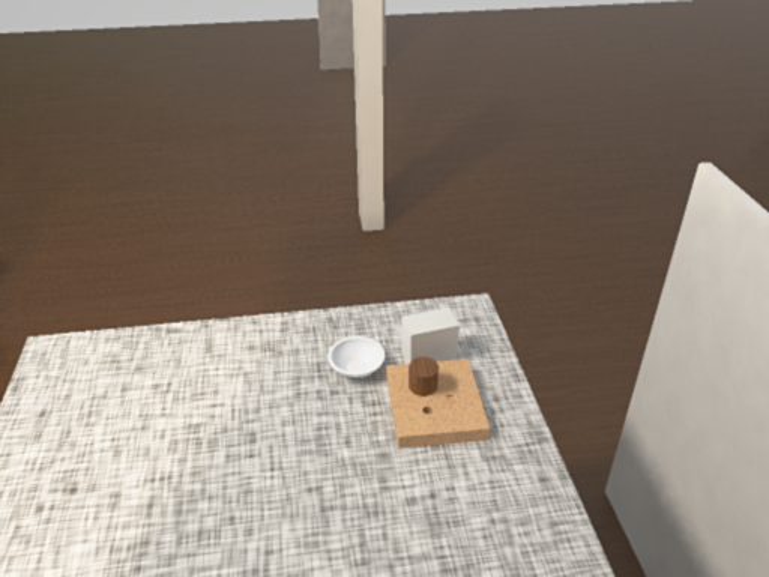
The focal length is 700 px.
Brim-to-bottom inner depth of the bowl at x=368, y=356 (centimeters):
2.6
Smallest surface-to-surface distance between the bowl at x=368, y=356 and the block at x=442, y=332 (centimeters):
3.7
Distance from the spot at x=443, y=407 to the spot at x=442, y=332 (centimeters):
13.0
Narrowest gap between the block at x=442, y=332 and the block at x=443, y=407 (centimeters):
1.4
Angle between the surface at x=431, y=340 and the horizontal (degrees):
90
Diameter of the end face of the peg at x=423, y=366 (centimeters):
4.5
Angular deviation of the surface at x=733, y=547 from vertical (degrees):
0
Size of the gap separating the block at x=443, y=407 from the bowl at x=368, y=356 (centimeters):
0.8
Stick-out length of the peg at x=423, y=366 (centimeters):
3.9
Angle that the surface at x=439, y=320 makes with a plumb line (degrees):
89
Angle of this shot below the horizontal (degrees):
36
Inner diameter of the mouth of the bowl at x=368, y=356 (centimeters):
8.1
